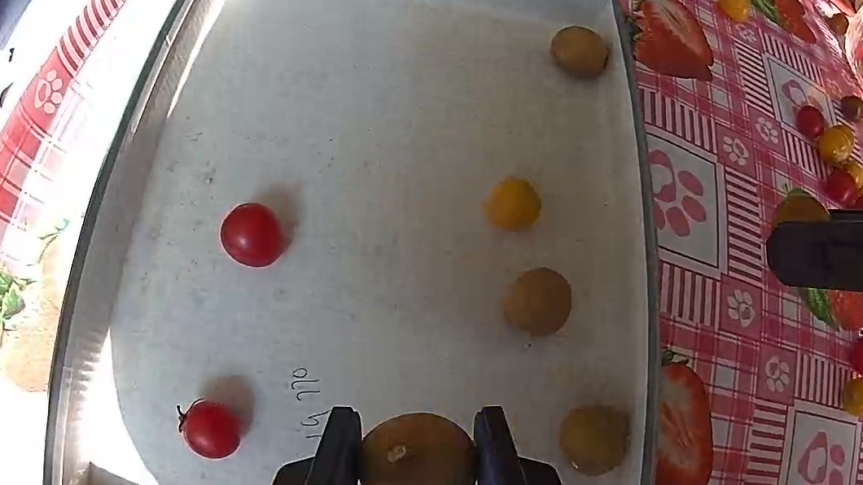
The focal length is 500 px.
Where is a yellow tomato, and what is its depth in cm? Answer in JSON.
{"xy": [511, 203], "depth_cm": 19.0}
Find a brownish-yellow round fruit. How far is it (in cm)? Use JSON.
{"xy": [418, 464], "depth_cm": 10.1}
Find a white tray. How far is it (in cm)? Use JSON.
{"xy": [151, 82], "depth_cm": 17.6}
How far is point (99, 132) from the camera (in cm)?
18.7
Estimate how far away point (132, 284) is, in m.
0.179
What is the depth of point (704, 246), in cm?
21.7
